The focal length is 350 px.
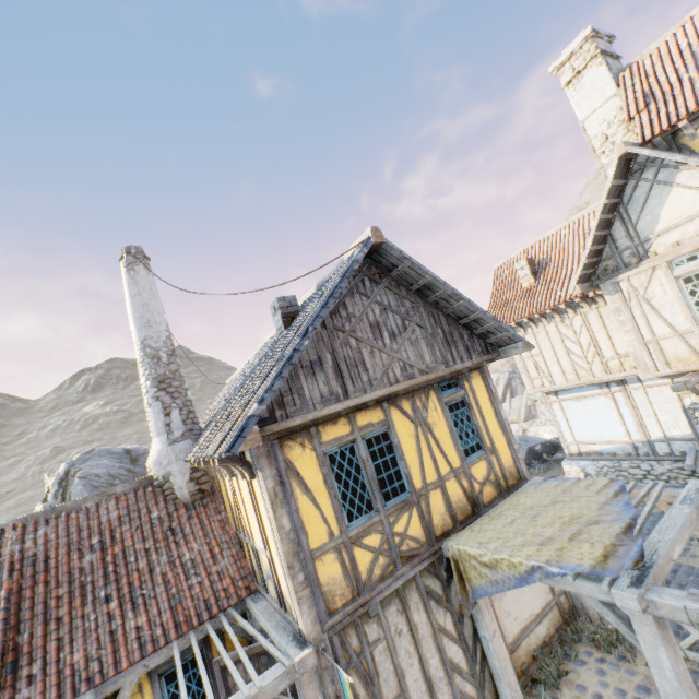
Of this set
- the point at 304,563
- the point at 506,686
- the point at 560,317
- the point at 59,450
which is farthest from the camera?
the point at 59,450

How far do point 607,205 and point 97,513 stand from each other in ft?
49.3

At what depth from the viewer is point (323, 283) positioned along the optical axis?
8.07 metres

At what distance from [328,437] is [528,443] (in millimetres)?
15672

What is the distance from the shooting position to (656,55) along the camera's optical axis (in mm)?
9930

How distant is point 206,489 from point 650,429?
1395 cm

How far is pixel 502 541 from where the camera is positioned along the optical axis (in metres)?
5.64

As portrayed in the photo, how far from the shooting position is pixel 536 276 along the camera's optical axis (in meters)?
14.2

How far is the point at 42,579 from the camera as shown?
6.79m

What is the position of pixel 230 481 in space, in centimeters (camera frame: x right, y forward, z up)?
(-248, 730, -275)

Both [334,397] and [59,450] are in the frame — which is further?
[59,450]

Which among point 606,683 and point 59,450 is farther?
point 59,450

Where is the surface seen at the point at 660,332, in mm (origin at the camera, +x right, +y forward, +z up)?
(8418, 9469, 459)

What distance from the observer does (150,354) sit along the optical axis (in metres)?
9.38

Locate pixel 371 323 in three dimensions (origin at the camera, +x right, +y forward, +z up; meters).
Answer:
(0.44, 6.83, 0.50)

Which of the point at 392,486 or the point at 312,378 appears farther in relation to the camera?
the point at 392,486

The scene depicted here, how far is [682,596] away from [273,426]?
5149mm

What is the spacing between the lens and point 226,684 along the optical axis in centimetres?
654

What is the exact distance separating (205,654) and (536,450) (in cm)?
1656

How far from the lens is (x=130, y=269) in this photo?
9.88 metres

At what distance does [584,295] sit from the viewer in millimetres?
11922

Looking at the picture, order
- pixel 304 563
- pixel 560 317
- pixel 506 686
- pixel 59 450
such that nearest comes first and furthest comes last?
pixel 304 563, pixel 506 686, pixel 560 317, pixel 59 450

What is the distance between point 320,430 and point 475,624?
4.41 meters
